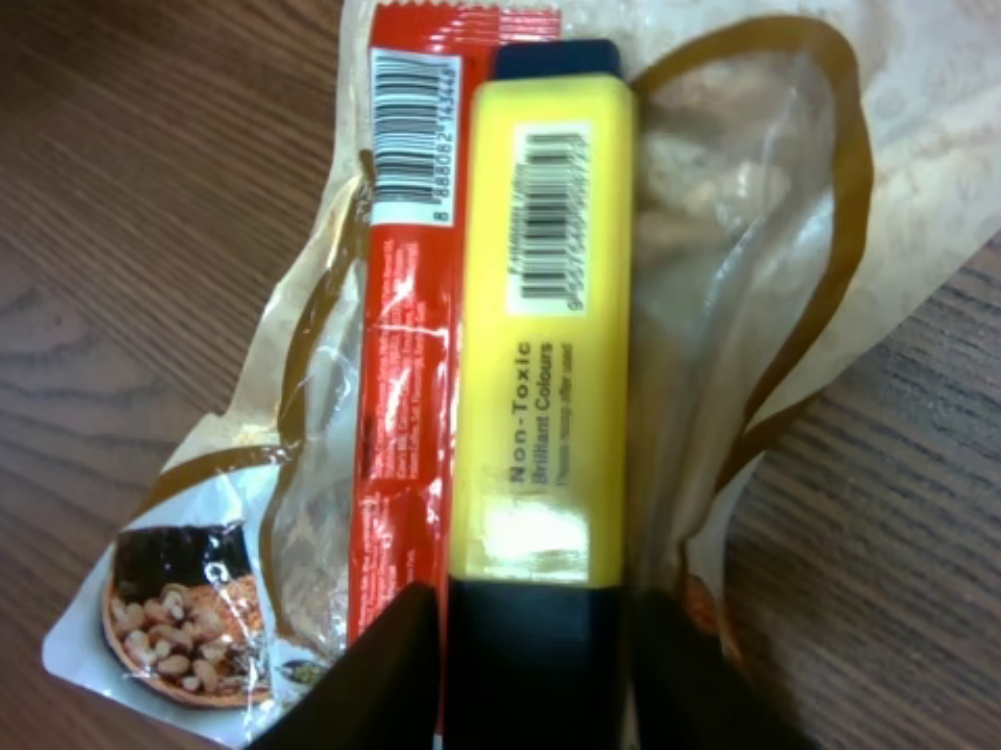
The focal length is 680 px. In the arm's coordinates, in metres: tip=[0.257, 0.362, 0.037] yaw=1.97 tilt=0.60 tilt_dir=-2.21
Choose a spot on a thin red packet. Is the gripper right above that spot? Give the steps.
Thin red packet: pixel (434, 40)
Going straight down, the gripper lands at: (541, 620)
Offset right in the picture ≈ -0.024 m
Offset up in the picture ≈ 0.093 m
Picture right, in the arm's axes = (cos(yaw), sin(yaw)) = (cos(1.97), sin(1.97)) = (-0.389, 0.921)
Picture up, in the arm's axes = (-sin(yaw), cos(yaw)) = (-0.921, -0.389)
Move = offset right × picture right + offset up × picture up = -0.024 × (-0.389, 0.921) + 0.093 × (-0.921, -0.389) = (-0.076, -0.058) m
Target = tip + move = (0.257, 0.362) + (-0.076, -0.058) = (0.181, 0.304) m
Distance to move = √((-0.076)² + (-0.058)²) = 0.096 m
Lined up (within 0.02 m)? 0.096 ≥ 0.02, so no
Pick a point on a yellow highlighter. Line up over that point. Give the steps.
Yellow highlighter: pixel (578, 107)
Going straight down, the gripper lands at: (541, 620)
Offset right in the picture ≈ 0.004 m
Offset up in the picture ≈ 0.076 m
Picture right, in the arm's axes = (cos(yaw), sin(yaw)) = (cos(1.97), sin(1.97)) = (-0.389, 0.921)
Picture up, in the arm's axes = (-sin(yaw), cos(yaw)) = (-0.921, -0.389)
Move = offset right × picture right + offset up × picture up = 0.004 × (-0.389, 0.921) + 0.076 × (-0.921, -0.389) = (-0.072, -0.026) m
Target = tip + move = (0.257, 0.362) + (-0.072, -0.026) = (0.185, 0.336) m
Distance to move = √((-0.072)² + (-0.026)²) = 0.077 m
Lined up before moving (within 0.02 m)? 0.077 ≥ 0.02, so no
